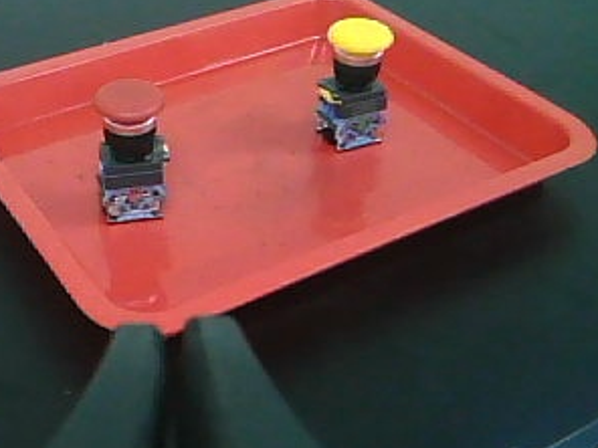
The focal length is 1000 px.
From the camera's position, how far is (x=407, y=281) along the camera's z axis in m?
0.538

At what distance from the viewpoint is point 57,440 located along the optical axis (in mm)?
89

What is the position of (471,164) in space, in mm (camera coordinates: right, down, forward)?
(105, -37, 628)

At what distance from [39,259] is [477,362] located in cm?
22.9

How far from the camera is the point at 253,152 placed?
62.1cm

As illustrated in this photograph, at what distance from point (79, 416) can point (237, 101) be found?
1.918 feet

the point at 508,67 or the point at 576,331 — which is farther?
the point at 508,67

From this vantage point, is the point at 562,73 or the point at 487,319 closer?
the point at 487,319

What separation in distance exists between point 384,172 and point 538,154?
9.4cm

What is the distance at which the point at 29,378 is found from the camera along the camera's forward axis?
1.517 feet

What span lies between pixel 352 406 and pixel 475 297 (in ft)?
0.338

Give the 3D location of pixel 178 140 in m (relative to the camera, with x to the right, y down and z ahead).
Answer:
(-0.075, -0.053, 0.626)

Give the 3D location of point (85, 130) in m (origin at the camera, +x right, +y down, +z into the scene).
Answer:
(-0.136, -0.060, 0.629)

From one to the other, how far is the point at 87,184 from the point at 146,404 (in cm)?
49.9

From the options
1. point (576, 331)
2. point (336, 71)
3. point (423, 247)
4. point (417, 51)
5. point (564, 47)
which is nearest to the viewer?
point (576, 331)

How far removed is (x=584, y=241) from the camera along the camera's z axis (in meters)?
0.579

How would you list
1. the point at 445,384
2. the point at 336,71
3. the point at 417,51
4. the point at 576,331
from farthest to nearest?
the point at 417,51 → the point at 336,71 → the point at 576,331 → the point at 445,384

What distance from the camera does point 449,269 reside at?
0.548 meters

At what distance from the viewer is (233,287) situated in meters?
0.476

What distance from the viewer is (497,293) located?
0.537m

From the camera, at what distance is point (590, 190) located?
0.617 meters

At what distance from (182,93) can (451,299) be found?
9.64 inches

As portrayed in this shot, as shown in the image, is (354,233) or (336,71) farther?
(336,71)
